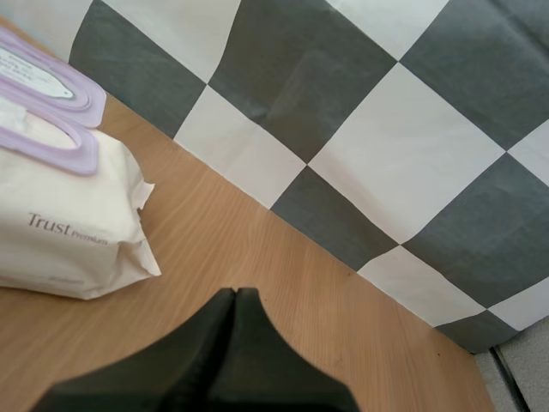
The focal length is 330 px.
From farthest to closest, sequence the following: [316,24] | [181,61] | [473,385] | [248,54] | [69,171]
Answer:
[473,385]
[181,61]
[248,54]
[316,24]
[69,171]

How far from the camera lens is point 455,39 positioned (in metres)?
0.30

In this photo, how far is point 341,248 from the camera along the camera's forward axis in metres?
0.46

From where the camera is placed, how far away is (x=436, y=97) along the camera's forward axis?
0.33 m

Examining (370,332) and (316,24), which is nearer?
(316,24)

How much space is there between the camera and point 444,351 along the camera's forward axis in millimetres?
468

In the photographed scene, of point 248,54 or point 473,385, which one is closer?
point 248,54

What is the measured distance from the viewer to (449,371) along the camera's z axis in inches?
17.33

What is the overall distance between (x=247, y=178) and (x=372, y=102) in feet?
0.59

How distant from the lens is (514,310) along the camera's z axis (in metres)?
0.44

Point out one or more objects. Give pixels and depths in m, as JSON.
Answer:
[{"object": "pack", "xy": [60, 223], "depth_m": 0.177}]

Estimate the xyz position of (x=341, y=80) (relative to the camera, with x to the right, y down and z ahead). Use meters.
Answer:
(0.066, -0.130, 0.334)

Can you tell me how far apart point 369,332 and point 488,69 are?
0.993 ft

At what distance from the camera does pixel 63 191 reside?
184 mm

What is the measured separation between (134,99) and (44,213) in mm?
283

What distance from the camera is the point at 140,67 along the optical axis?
0.40 meters

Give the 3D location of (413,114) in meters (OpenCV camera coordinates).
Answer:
(0.141, -0.097, 0.340)

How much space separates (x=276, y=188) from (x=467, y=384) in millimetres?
370
